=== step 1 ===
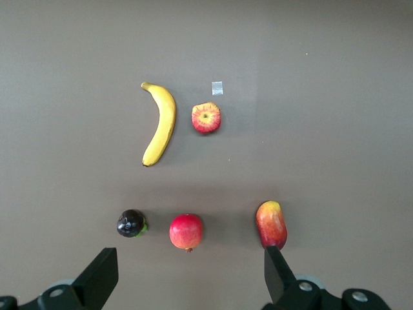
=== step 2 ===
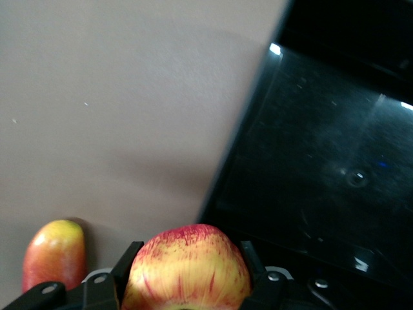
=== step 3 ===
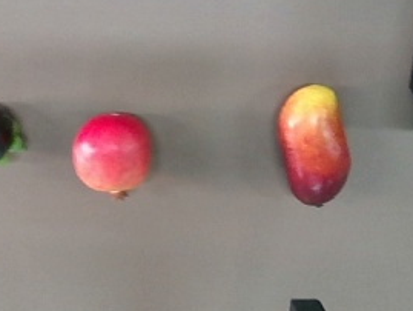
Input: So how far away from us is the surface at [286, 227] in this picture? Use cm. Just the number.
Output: 66.6
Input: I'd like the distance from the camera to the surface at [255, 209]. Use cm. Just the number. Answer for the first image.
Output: 60.5
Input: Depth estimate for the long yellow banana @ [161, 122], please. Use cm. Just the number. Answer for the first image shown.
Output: 55.2
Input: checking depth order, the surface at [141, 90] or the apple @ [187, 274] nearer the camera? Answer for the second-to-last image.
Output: apple @ [187, 274]
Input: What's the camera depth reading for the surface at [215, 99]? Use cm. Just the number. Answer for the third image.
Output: 60.7
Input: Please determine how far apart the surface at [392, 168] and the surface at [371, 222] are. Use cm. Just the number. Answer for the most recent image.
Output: 6.5
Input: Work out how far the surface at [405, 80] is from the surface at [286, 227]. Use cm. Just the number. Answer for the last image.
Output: 19.8
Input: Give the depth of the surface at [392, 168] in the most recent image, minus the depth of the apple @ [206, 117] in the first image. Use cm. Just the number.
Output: 10.2
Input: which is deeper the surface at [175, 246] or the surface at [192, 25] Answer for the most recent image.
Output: surface at [175, 246]
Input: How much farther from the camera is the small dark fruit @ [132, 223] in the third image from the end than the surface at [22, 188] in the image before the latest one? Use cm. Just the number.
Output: 23.5
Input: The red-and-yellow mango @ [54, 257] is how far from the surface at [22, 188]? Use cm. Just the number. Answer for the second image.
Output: 10.2
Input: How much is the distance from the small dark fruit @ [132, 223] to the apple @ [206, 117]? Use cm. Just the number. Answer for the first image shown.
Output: 28.2
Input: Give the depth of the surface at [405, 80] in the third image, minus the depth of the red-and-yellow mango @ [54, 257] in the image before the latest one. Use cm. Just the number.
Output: 33.1
